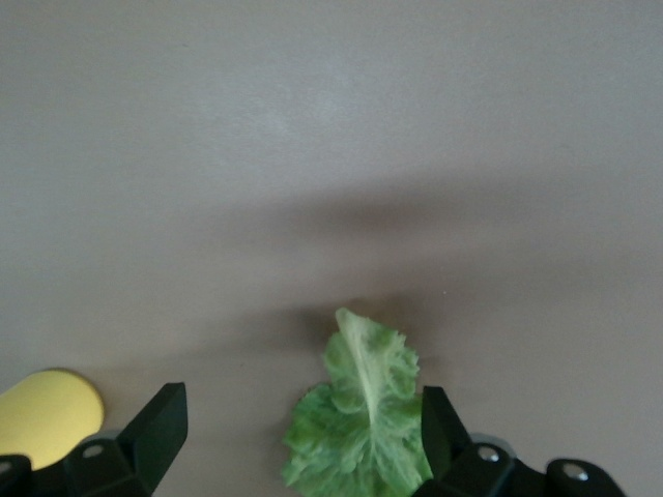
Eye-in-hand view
Input: What's the depth to the surface at [140, 217]?
Output: around 26.0 centimeters
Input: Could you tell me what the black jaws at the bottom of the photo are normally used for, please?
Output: Grasping and holding objects.
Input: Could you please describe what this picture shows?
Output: A green, crinkled leaf that looks like lettuce and a smooth yellow rounded object lie on a plain greyish surface, with two black gripper fingers visible at the bottom edge.
Input: Say the depth of the surface at [402, 466].
Output: around 27.7 centimeters
Input: From where this photo was taken, how far away is the leaf at [363, 425]?
Output: around 27.1 centimeters
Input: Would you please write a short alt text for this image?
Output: Black gripper fingers near a leafy green and a yellow rounded object on a grey surface.
